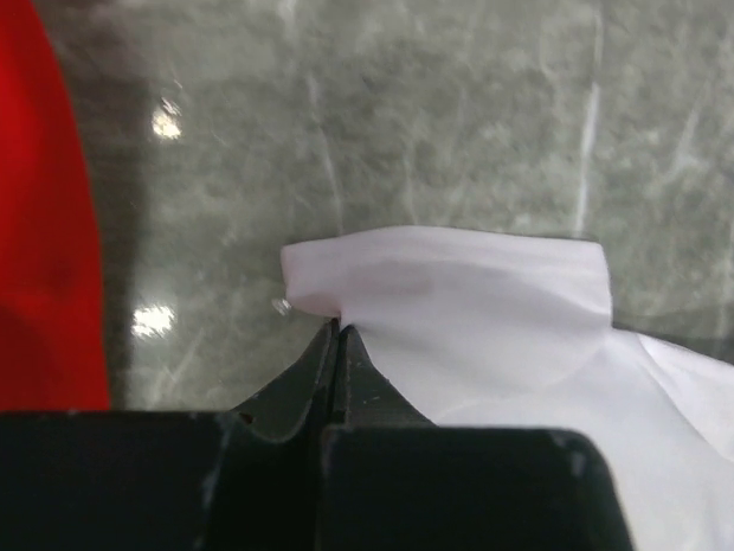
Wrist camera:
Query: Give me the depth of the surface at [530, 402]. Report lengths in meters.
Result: I'd estimate 0.264 m.
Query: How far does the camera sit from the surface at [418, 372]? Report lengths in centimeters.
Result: Roughly 23.9 cm from the viewpoint.
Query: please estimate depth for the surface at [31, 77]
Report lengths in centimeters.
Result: Roughly 8.7 cm.
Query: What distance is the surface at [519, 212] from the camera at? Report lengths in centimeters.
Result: About 22.0 cm.
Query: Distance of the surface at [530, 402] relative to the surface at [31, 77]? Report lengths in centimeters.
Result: Close to 26.1 cm.
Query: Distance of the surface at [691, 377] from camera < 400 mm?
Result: Yes.
